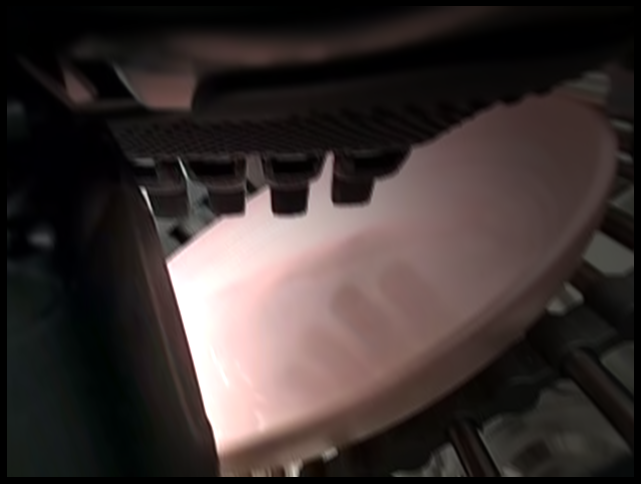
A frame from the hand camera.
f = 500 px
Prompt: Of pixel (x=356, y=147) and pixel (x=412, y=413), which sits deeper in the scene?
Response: Pixel (x=412, y=413)

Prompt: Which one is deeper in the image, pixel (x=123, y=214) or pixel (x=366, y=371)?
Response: Pixel (x=366, y=371)

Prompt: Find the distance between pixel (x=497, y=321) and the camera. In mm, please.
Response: 117 millimetres

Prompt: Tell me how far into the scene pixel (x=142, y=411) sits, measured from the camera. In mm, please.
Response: 56 millimetres

